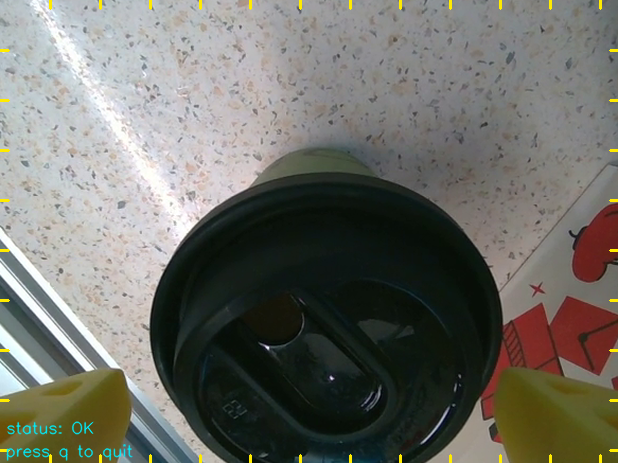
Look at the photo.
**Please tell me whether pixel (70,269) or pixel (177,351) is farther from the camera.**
Pixel (70,269).

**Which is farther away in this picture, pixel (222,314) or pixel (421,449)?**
Pixel (421,449).

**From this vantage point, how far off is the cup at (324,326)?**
9.1 centimetres.

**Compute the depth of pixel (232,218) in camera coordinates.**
9.1 centimetres.

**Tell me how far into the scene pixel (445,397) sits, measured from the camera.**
9.7 centimetres.

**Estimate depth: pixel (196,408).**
9.5 centimetres.

